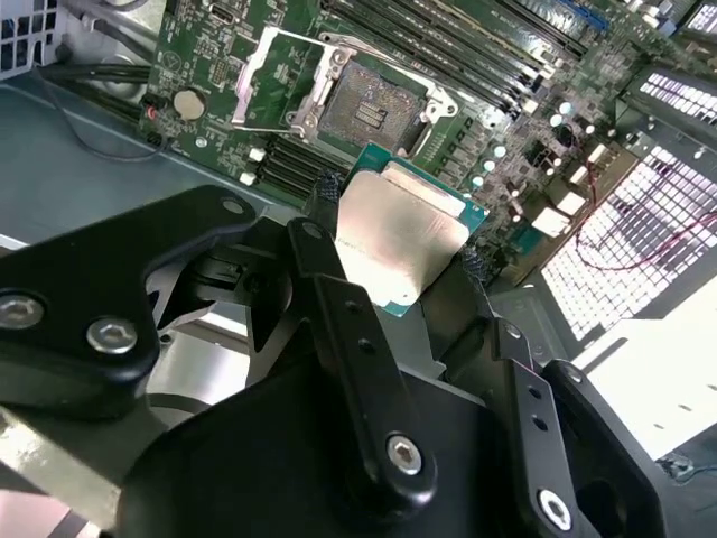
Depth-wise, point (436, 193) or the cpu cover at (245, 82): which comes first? Point (436, 193) is nearer.
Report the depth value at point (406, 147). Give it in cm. I'd say 31.7 cm.
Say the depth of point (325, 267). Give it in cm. About 9.9 cm.
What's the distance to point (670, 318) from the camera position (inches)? It's 8.5 in away.
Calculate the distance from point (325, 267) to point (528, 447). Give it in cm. About 5.3 cm apart.
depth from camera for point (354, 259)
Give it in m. 0.151 m from the camera.
